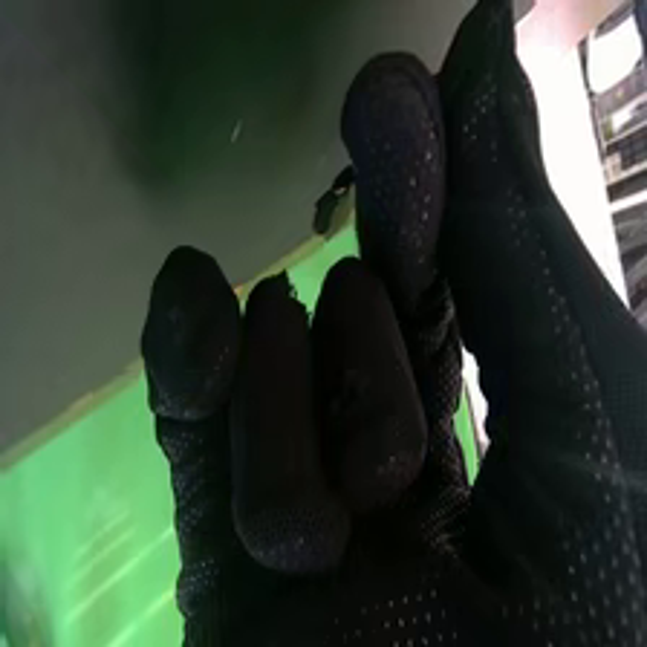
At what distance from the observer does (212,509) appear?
0.274 ft

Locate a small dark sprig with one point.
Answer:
[333, 200]
